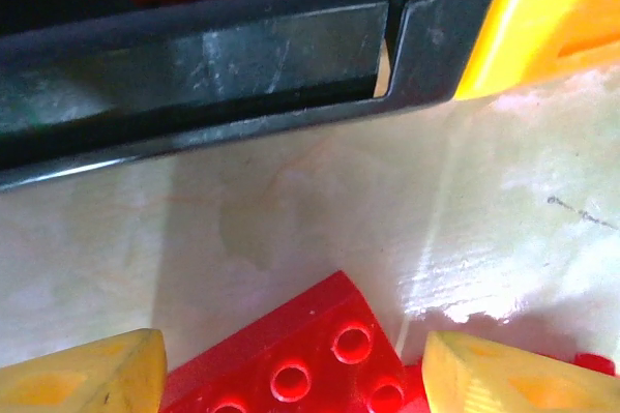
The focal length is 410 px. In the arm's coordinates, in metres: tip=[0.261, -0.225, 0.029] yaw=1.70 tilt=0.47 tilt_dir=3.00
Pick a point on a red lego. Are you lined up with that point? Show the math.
Red lego: at (268, 394)
Going straight down, the gripper lands at: (293, 324)
Offset right in the picture ≈ -0.006 m
Offset up in the picture ≈ -0.015 m
Picture right, in the arm's axes = (cos(yaw), sin(yaw)) = (cos(1.70), sin(1.70)) = (-0.129, 0.992)
Picture up, in the arm's axes = (-sin(yaw), cos(yaw)) = (-0.992, -0.129)
Move = offset right × picture right + offset up × picture up = -0.006 × (-0.129, 0.992) + (-0.015) × (-0.992, -0.129) = (0.016, -0.004) m
New position = tip + move = (0.261, -0.225) + (0.016, -0.004) = (0.277, -0.229) m
Length of the move = √(0.016² + (-0.004)²) = 0.016 m
Lined up (within 0.02 m)? 0.016 < 0.02, so yes
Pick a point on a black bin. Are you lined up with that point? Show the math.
Black bin: at (216, 53)
Going straight down, the gripper lands at: (293, 324)
Offset right in the picture ≈ -0.016 m
Offset up in the picture ≈ 0.054 m
Picture right, in the arm's axes = (cos(yaw), sin(yaw)) = (cos(1.70), sin(1.70)) = (-0.129, 0.992)
Picture up, in the arm's axes = (-sin(yaw), cos(yaw)) = (-0.992, -0.129)
Move = offset right × picture right + offset up × picture up = -0.016 × (-0.129, 0.992) + 0.054 × (-0.992, -0.129) = (-0.052, -0.023) m
New position = tip + move = (0.261, -0.225) + (-0.052, -0.023) = (0.209, -0.248) m
Length of the move = √((-0.052)² + (-0.023)²) = 0.057 m
Lined up (within 0.02 m)? 0.057 ≥ 0.02, so no
